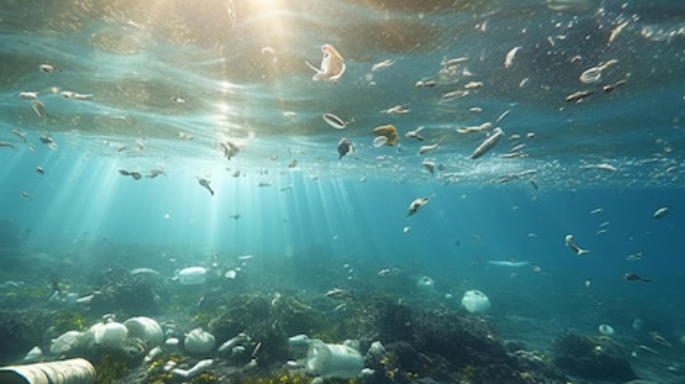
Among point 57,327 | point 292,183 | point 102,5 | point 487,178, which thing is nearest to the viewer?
point 102,5

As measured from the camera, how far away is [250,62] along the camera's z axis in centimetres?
1291

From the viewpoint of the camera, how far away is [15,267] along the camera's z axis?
23.0m

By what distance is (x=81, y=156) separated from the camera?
43.9 meters

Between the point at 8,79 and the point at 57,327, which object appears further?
the point at 8,79

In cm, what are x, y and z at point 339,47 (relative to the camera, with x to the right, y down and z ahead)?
(-22, -495, 1170)

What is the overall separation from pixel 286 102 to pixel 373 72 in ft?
18.7

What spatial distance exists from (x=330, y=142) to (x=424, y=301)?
1378cm

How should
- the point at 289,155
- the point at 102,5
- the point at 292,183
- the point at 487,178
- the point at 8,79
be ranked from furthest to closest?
the point at 292,183 → the point at 487,178 → the point at 289,155 → the point at 8,79 → the point at 102,5

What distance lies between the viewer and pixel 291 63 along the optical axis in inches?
519

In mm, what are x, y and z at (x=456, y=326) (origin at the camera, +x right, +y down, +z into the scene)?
(3698, 4547, 12040)

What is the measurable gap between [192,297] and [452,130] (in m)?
20.0

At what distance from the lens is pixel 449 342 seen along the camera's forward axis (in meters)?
11.4

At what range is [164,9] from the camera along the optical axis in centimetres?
941

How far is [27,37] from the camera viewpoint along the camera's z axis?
1088 cm

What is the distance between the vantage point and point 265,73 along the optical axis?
46.1 ft

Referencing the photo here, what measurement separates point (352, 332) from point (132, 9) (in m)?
13.4

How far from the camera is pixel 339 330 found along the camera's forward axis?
13795 mm

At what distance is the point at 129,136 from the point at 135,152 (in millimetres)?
10184

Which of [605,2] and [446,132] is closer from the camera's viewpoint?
[605,2]

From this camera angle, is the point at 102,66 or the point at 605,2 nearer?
the point at 605,2

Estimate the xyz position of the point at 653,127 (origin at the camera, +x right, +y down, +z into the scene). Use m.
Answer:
(15.47, -3.26, 19.59)

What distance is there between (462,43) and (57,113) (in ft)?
82.3
